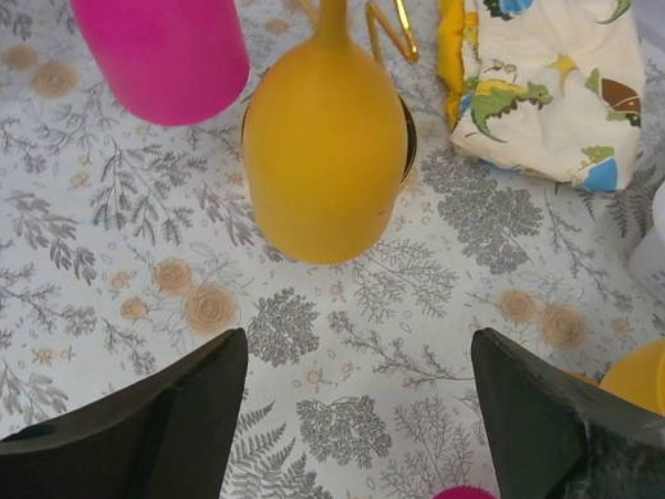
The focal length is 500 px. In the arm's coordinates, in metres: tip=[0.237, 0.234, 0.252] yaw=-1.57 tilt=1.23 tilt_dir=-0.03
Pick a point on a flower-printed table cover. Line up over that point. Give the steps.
Flower-printed table cover: pixel (105, 244)
Going straight down, the gripper lands at: (334, 413)
Error right in the picture ≈ -0.186 m
Error up in the picture ≈ 0.128 m
Picture right, in the arm's axes = (cos(yaw), sin(yaw)) = (cos(-1.57), sin(-1.57)) = (0.001, -1.000)
Picture up, in the arm's axes = (-sin(yaw), cos(yaw)) = (1.000, 0.001)
Move = error right * picture right + error up * picture up = -0.186 * (0.001, -1.000) + 0.128 * (1.000, 0.001) = (0.128, 0.186) m
Goal = tip + move = (0.237, 0.234) + (0.128, 0.186) = (0.365, 0.420) m
Length of the move = sqrt(0.128^2 + 0.186^2) = 0.226 m
Lined up to begin with (within 0.02 m)? 0.226 >= 0.02, so no
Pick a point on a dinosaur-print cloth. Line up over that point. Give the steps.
Dinosaur-print cloth: pixel (551, 51)
Going straight down, the gripper lands at: (334, 413)
Error right in the picture ≈ 0.189 m
Error up in the picture ≈ 0.317 m
Picture right, in the arm's axes = (cos(yaw), sin(yaw)) = (cos(-1.57), sin(-1.57)) = (0.001, -1.000)
Picture up, in the arm's axes = (-sin(yaw), cos(yaw)) = (1.000, 0.001)
Move = error right * picture right + error up * picture up = 0.189 * (0.001, -1.000) + 0.317 * (1.000, 0.001) = (0.317, -0.189) m
Goal = tip + move = (0.237, 0.234) + (0.317, -0.189) = (0.554, 0.045) m
Length of the move = sqrt(0.317^2 + (-0.189)^2) = 0.369 m
Lined up to begin with (within 0.02 m)? 0.369 >= 0.02, so no
